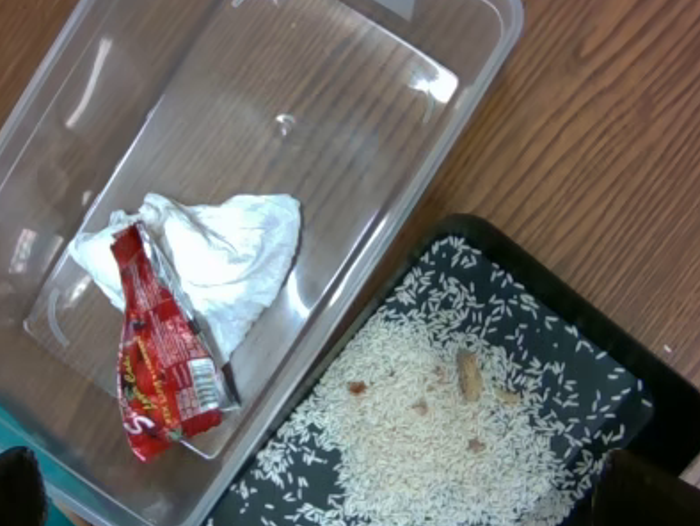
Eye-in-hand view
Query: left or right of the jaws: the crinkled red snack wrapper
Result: left
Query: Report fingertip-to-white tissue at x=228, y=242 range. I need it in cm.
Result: 26.3
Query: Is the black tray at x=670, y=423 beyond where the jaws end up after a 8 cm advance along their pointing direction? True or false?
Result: True
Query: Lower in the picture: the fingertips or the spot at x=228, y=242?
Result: The fingertips
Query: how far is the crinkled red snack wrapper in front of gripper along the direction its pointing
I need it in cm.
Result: 20.9
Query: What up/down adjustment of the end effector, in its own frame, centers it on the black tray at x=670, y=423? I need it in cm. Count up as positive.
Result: -14.5
